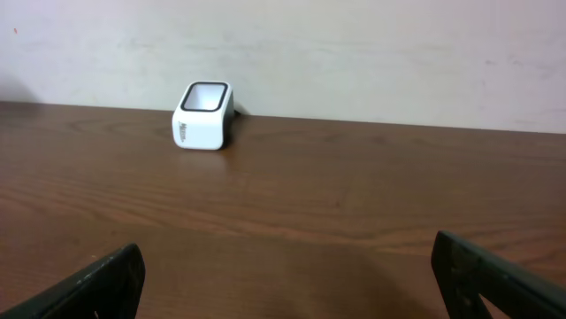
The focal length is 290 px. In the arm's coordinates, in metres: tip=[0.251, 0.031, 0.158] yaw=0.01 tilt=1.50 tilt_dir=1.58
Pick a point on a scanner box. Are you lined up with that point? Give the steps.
Scanner box: at (203, 115)
Where the gripper would land, going straight down: below the picture
Error right in the picture ≈ -0.128 m
Error up in the picture ≈ 0.379 m
Picture right, in the arm's axes = (cos(yaw), sin(yaw)) = (cos(0.01), sin(0.01)) = (1.000, 0.010)
Picture up, in the arm's axes = (-sin(yaw), cos(yaw)) = (-0.010, 1.000)
Move = error right × picture right + error up × picture up = -0.128 × (1.000, 0.010) + 0.379 × (-0.010, 1.000) = (-0.132, 0.378) m
Goal = tip + move = (0.251, 0.031) + (-0.132, 0.378) = (0.119, 0.409) m
Length of the move = √((-0.132)² + 0.378²) = 0.400 m
Lined up (within 0.02 m)? 0.400 ≥ 0.02, so no
